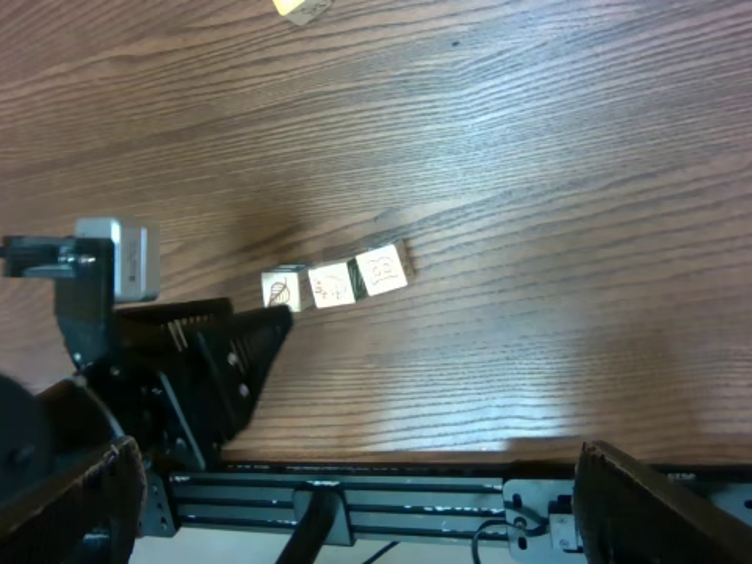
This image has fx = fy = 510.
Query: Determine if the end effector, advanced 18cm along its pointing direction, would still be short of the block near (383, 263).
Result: yes
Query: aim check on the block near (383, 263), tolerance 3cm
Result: no
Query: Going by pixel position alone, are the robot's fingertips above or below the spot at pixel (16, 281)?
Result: below
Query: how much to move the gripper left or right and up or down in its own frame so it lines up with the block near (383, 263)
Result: right: 1.7cm; down: 6.6cm
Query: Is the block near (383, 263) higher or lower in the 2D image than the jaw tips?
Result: higher
